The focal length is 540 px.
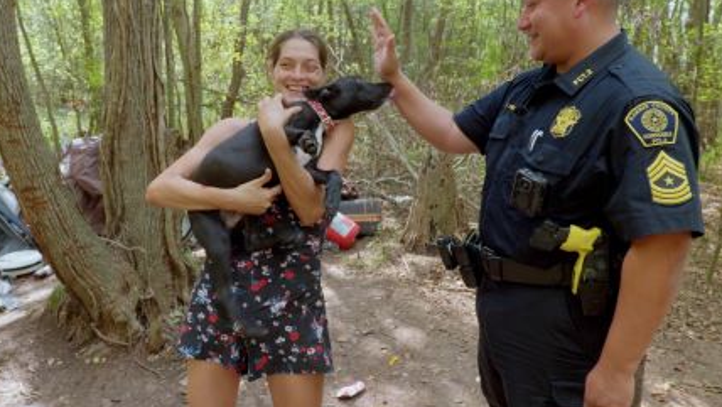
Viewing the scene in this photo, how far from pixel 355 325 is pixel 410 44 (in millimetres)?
5597

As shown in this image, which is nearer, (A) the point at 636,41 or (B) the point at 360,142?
(A) the point at 636,41

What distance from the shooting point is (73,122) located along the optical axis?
39.7ft

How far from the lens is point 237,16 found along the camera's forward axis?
785 cm

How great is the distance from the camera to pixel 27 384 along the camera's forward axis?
3513 mm

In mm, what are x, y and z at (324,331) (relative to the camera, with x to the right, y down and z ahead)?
(-128, 443, 1880)

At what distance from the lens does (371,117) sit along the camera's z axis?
640cm

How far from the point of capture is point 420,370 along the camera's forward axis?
11.8ft

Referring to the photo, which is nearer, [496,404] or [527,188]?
[527,188]

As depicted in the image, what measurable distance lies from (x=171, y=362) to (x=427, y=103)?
2.60 meters

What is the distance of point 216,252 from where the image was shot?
5.79ft

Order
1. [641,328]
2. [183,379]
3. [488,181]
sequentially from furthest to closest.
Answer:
[183,379], [488,181], [641,328]

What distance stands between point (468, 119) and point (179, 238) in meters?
2.71

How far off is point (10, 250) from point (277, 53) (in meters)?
4.86

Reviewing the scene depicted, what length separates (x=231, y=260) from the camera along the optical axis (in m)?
1.81

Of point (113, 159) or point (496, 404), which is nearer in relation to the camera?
point (496, 404)

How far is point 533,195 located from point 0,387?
3.69 metres

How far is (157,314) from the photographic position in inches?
147

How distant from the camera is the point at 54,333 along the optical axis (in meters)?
3.88

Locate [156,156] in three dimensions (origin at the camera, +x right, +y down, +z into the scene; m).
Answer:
(-1.43, -0.33, 3.73)

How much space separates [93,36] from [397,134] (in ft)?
16.4

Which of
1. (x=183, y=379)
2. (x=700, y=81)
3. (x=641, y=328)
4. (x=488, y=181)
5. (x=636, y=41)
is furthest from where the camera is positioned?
(x=700, y=81)

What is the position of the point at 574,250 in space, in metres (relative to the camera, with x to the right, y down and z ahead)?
(0.57, 0.13, 1.48)
